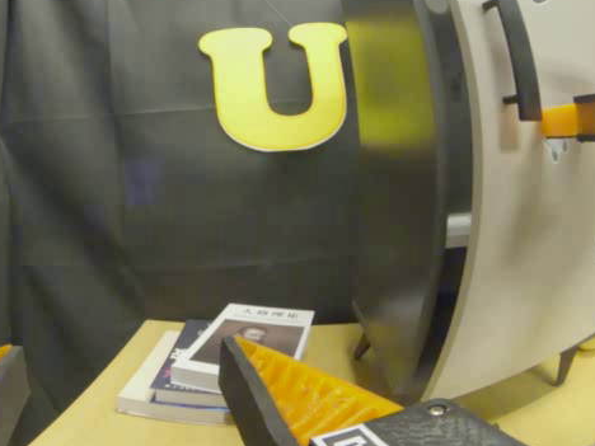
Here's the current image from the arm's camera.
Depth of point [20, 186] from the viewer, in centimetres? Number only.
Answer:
79.5
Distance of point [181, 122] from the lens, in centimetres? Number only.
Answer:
85.7
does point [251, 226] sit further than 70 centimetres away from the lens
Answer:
Yes.
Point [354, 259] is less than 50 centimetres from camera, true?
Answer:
No.
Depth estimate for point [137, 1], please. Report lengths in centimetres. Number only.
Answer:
79.6
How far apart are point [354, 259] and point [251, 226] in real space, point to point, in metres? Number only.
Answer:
0.258
